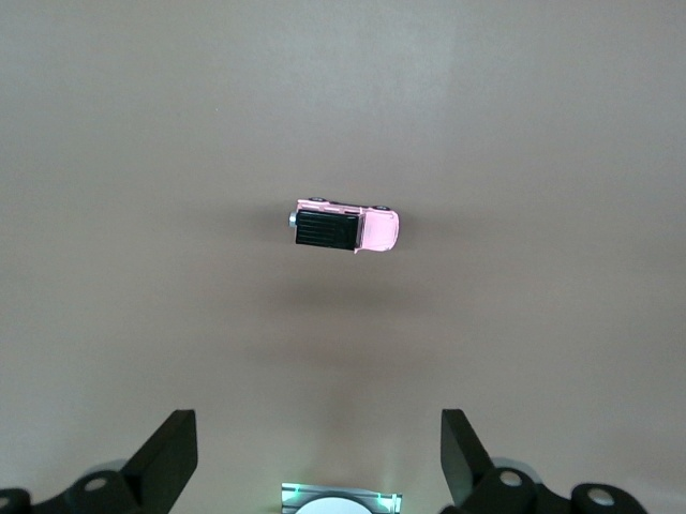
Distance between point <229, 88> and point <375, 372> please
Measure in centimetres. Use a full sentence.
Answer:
The straight-line distance between point <229, 88> and point <375, 372> is 41.8 centimeters.
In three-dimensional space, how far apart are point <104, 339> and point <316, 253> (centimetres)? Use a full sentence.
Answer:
As the crow flies, point <104, 339> to point <316, 253> is 33.8 centimeters.
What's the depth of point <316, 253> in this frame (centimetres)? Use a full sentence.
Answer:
Relative to the camera, point <316, 253> sits at a depth of 54.4 centimeters.
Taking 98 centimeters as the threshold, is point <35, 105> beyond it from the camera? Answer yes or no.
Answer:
No
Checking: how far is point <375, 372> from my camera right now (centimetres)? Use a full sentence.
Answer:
The depth of point <375, 372> is 59.6 centimeters.
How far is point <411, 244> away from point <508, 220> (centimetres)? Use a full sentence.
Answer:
The vector from point <411, 244> to point <508, 220> has a length of 12.5 centimeters.
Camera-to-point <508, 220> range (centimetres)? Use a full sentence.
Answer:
The estimated depth of point <508, 220> from the camera is 52.1 centimeters.
